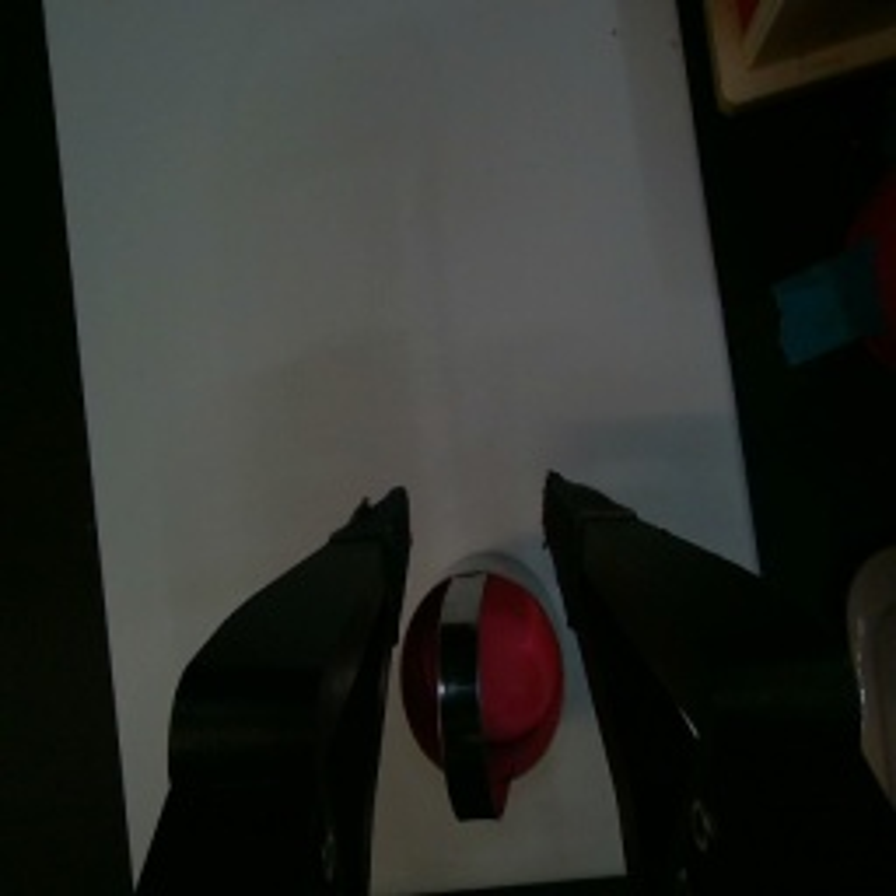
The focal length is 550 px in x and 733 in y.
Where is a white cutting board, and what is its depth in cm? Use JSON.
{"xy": [323, 257], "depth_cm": 21.7}
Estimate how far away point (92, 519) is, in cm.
23.6
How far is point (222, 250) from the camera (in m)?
0.23
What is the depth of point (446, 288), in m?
0.21
